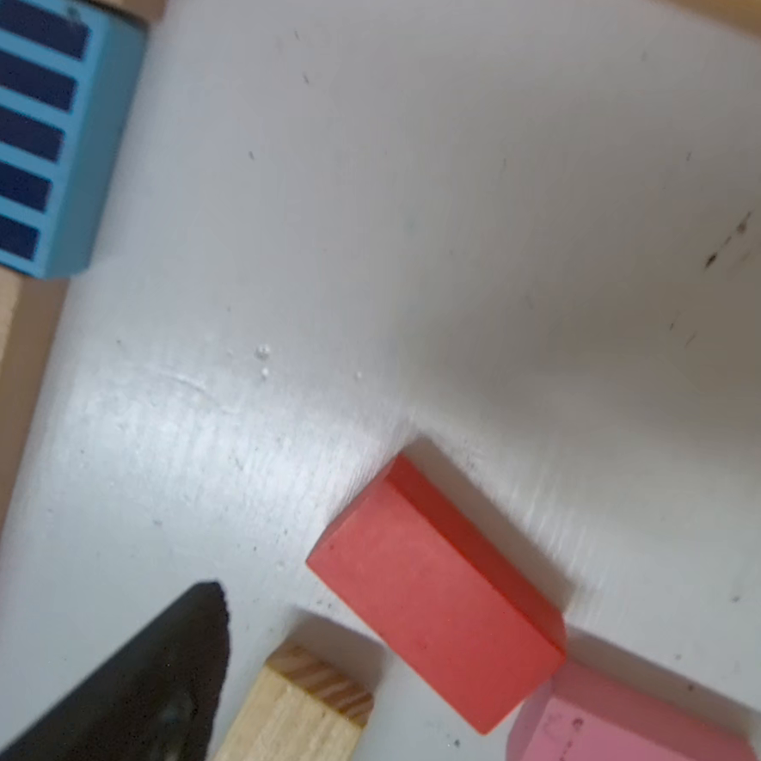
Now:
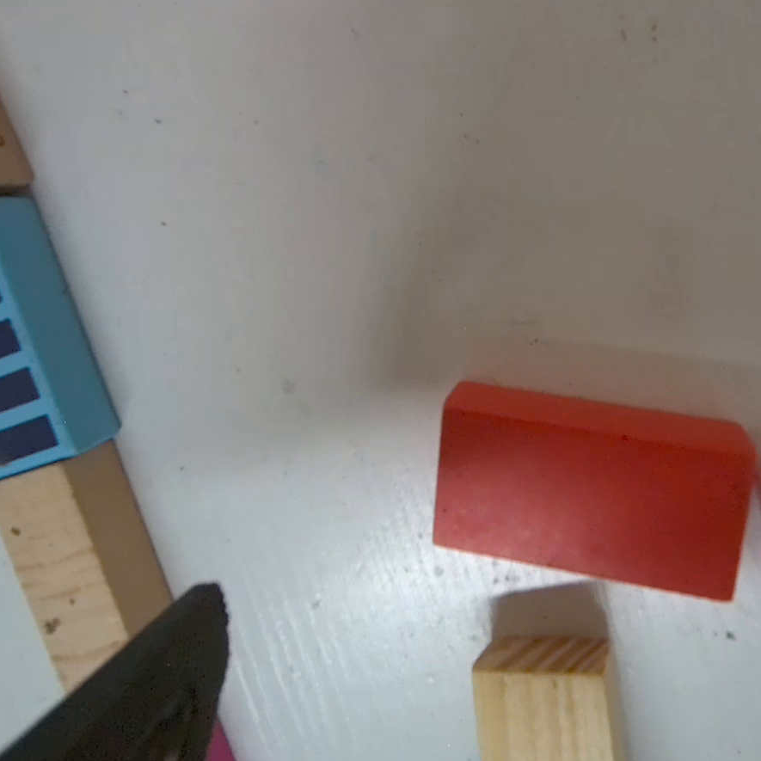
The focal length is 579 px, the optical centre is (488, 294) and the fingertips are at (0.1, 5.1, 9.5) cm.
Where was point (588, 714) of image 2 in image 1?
[334, 750]
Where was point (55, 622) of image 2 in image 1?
out of view
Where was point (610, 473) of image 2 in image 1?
[467, 602]
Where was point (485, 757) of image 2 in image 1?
[232, 732]
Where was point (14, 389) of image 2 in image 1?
[22, 187]
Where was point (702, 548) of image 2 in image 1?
[491, 690]
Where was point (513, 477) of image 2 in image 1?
[399, 559]
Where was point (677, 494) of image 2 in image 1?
[500, 646]
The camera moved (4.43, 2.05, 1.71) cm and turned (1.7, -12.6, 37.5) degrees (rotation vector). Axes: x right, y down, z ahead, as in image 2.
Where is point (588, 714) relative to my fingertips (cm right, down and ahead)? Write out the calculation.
In image 1: (334, 750)
Lens distortion: small, but non-square pixels can throw off triangulation
Depth: about 12.7 cm
Right of the camera: about 2.2 cm
Down from the camera: about 8.6 cm
From the fingertips = (right, down, depth) - fingertips = (2.2, 8.6, 12.7) - (0.1, 5.1, 9.5) = (2.1, 3.5, 3.2) cm
Would closing now pinch that exact spot? no
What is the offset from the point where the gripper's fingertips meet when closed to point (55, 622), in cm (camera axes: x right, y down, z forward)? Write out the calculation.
In image 1: out of view, so can't triangulate
Depth: about 14.5 cm
Right of the camera: about -10.9 cm
Down from the camera: about 7.7 cm
From the fingertips = (right, down, depth) - fingertips = (-10.9, 7.7, 14.5) - (0.1, 5.1, 9.5) = (-11.0, 2.6, 5.0) cm
Would closing now pinch that exact spot? no
